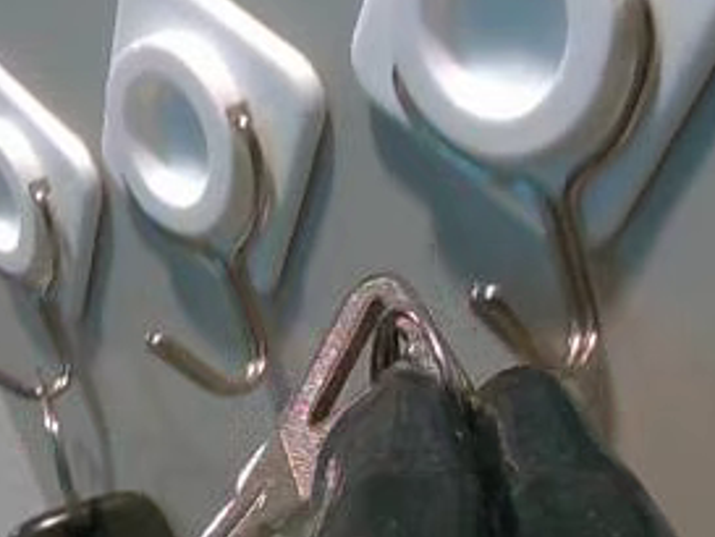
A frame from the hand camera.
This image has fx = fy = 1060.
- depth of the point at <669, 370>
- about 118 millimetres
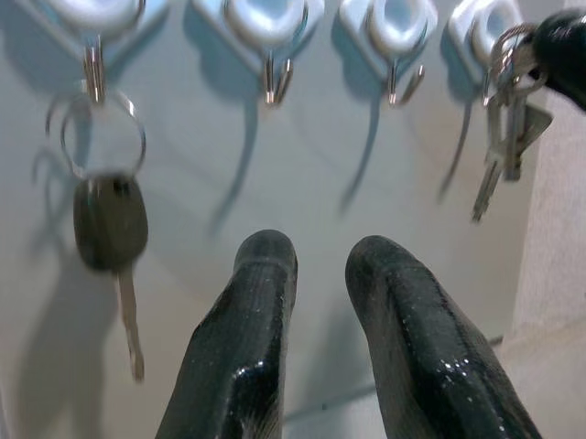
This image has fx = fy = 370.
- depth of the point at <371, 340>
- about 86 millimetres
